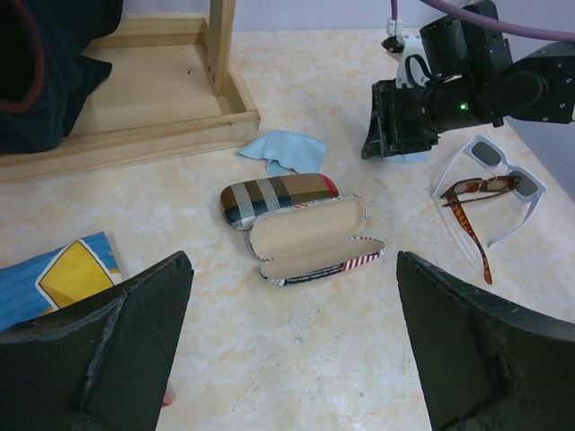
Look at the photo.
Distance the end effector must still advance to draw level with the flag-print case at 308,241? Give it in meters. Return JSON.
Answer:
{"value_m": 0.186}
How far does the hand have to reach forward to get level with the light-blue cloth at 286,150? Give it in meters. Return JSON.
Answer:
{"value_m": 0.324}
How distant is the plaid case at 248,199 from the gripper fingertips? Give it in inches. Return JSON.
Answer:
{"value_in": 11.2}
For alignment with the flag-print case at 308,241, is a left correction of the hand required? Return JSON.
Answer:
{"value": false}
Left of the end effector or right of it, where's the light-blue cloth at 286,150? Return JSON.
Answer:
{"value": "left"}
